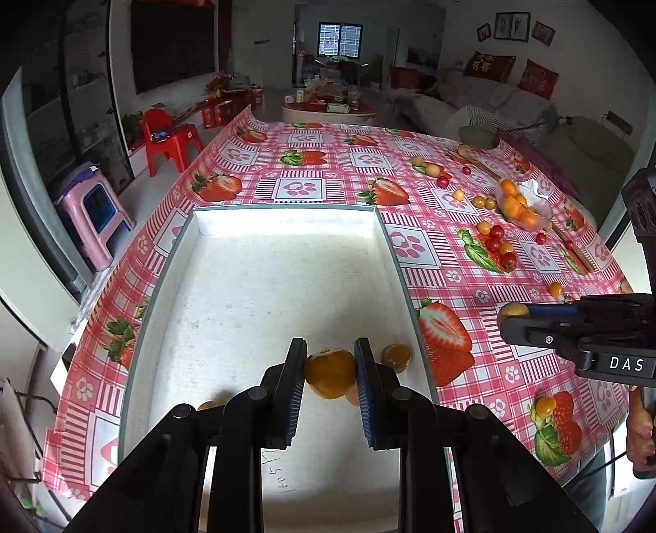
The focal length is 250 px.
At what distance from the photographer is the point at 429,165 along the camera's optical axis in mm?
413

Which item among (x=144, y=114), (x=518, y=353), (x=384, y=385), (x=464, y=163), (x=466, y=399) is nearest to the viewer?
(x=384, y=385)

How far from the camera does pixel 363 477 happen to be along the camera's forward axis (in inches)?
5.11

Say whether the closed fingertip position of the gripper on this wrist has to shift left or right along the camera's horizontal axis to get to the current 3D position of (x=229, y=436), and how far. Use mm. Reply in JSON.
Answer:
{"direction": "left", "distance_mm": 28}

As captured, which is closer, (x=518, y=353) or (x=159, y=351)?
(x=159, y=351)

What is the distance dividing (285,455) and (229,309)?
12.9 centimetres

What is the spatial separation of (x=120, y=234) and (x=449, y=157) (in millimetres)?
1595

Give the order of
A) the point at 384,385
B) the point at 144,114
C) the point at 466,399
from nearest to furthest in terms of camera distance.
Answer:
1. the point at 384,385
2. the point at 466,399
3. the point at 144,114

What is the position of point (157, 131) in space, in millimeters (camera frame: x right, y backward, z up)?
(-1332, -1357, 1147)

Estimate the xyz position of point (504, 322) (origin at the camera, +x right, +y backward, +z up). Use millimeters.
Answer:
(116, -139, -28)

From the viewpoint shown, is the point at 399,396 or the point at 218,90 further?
the point at 218,90

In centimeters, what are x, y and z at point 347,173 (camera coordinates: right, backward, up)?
(2.8, -39.7, 18.0)

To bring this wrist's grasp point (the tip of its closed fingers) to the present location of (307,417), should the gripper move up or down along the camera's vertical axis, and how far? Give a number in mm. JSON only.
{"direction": "down", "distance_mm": 60}

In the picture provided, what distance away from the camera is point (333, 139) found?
1.666ft

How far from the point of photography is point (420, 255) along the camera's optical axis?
277 mm

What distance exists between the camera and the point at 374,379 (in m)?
0.09

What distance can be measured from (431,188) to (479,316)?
0.840 ft

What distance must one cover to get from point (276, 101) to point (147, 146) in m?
2.62

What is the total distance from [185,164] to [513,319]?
2050 millimetres

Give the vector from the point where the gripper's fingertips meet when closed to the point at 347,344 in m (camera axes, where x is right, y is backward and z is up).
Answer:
(0.013, -0.066, -0.016)

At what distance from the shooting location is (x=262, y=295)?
0.22 m

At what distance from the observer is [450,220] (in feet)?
1.09

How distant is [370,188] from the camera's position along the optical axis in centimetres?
36.7

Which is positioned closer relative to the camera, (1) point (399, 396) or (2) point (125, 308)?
(1) point (399, 396)

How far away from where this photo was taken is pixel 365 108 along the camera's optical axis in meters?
1.63

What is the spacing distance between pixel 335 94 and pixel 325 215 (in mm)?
1851

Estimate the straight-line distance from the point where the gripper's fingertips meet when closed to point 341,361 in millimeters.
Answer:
24
